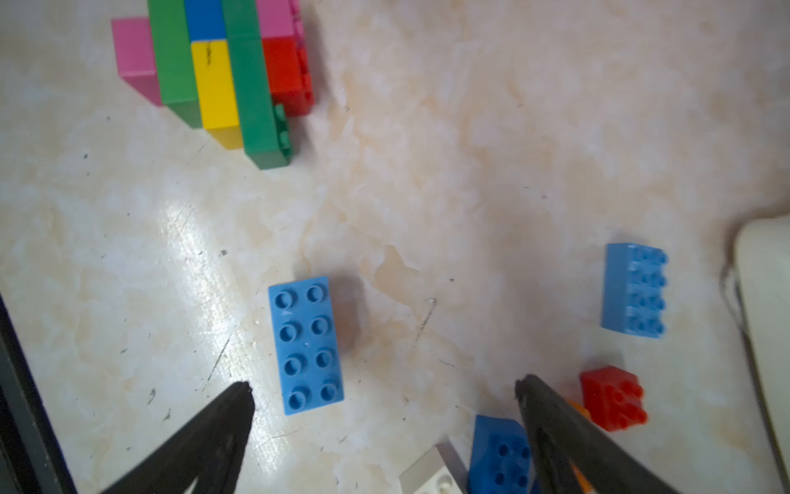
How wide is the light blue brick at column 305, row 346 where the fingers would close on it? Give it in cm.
3.1cm
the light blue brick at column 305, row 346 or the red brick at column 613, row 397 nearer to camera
the light blue brick
